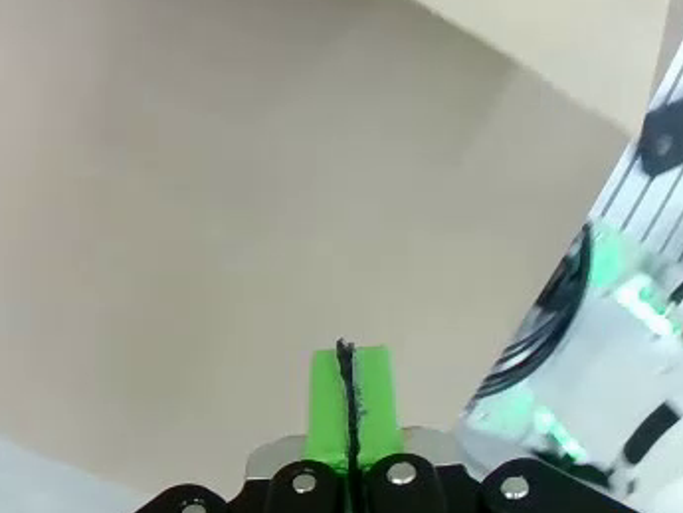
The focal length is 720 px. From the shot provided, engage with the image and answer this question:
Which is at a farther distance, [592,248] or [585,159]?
[592,248]

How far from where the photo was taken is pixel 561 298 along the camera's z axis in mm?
639

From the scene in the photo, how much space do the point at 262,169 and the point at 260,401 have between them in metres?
0.163

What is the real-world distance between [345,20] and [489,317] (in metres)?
0.225

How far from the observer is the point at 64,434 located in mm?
466

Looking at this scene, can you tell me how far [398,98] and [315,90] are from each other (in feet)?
0.164

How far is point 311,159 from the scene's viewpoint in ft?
1.379

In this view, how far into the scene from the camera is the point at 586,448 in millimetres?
600

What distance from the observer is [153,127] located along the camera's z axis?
0.394 meters

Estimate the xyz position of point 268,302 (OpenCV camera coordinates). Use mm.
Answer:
(-46, 29, 452)

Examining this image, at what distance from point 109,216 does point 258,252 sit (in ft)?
0.304

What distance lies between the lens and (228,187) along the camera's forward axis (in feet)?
1.369

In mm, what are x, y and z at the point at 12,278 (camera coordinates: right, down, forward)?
(-203, 17, 414)

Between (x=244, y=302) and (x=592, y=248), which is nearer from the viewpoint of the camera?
(x=244, y=302)

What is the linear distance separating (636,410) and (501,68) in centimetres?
30.4

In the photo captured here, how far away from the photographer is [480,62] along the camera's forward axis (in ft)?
1.366

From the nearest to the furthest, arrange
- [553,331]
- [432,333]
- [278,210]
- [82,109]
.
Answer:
[82,109] → [278,210] → [432,333] → [553,331]

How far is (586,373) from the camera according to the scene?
0.614 metres

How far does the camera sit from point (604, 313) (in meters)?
0.639

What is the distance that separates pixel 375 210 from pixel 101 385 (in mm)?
213

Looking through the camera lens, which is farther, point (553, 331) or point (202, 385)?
point (553, 331)

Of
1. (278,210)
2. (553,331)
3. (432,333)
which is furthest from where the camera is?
(553,331)

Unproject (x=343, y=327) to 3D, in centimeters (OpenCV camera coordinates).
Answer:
(0.2, 4.7, 47.0)
